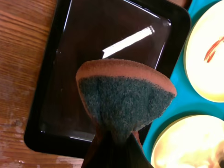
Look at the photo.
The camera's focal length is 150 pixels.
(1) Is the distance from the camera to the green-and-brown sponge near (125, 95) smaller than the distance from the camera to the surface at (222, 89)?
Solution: Yes
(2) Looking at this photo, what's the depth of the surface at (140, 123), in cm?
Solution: 8.1 cm
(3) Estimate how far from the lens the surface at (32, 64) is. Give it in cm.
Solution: 24.1 cm
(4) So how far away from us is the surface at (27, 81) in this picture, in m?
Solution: 0.246 m
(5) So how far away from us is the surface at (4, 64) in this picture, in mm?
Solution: 235 mm
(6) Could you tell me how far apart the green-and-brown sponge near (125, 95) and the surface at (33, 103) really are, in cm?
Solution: 18.9 cm
